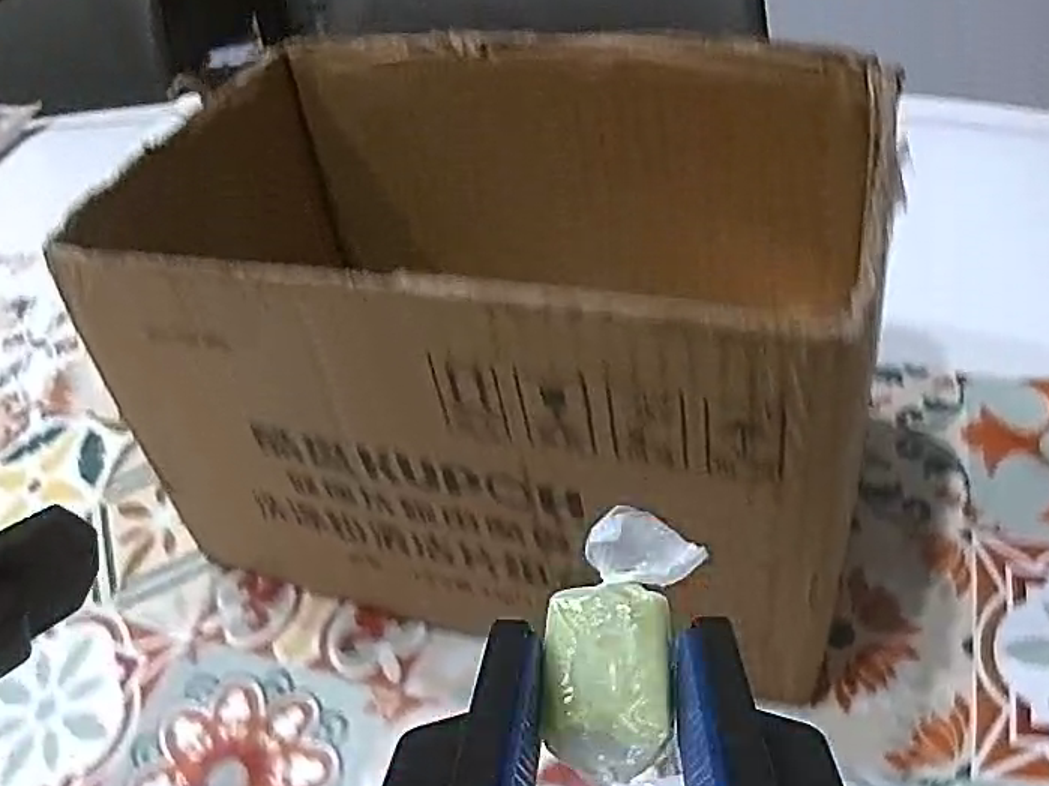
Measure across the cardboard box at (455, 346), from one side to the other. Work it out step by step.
Physical span ~ 20.0 cm
Edge pixels: (417, 615), (499, 37)
Span in pixels = sqrt((499 - 417)**2 + (615 - 37)**2) = 584 px
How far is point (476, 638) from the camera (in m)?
0.304
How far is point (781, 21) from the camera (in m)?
1.315
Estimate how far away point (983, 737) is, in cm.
25.6
